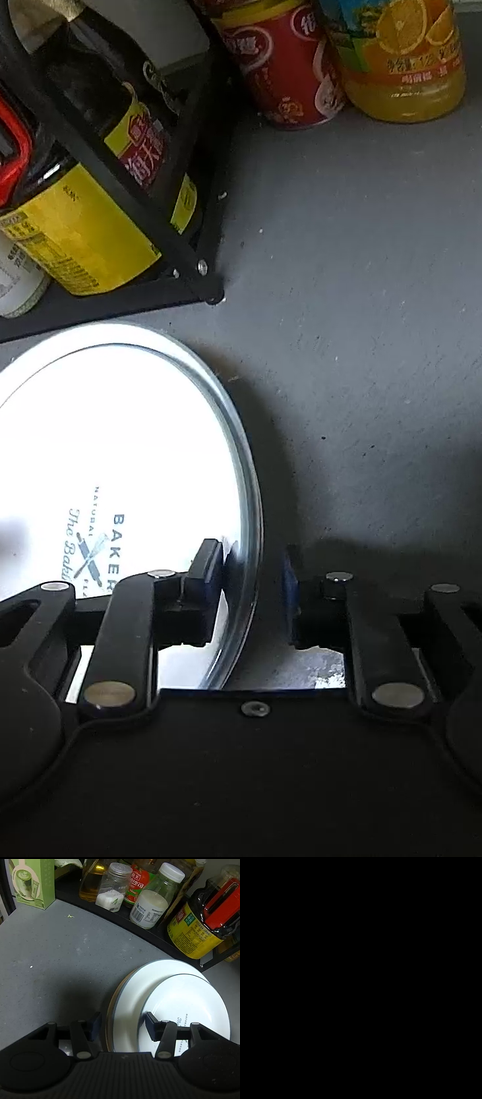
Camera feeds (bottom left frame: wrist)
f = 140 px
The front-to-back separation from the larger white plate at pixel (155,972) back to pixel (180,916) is 1 inch.
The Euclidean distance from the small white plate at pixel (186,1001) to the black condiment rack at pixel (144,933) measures 6 inches.
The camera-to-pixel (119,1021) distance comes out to 6 inches.
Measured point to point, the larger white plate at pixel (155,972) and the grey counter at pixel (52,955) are 6 inches apart.
